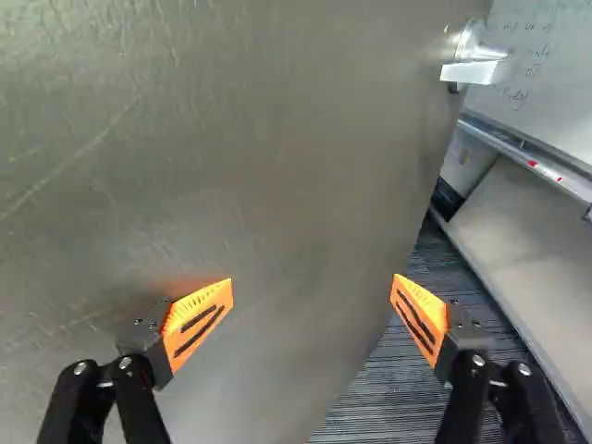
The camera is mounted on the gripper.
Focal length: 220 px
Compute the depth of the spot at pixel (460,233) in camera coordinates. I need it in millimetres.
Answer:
1347
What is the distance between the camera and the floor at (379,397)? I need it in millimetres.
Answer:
824
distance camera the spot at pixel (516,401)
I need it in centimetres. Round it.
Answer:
9
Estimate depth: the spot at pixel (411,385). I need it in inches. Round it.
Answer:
34
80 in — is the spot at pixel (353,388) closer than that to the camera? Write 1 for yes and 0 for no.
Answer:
1
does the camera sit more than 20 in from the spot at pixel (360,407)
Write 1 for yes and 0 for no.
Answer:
1
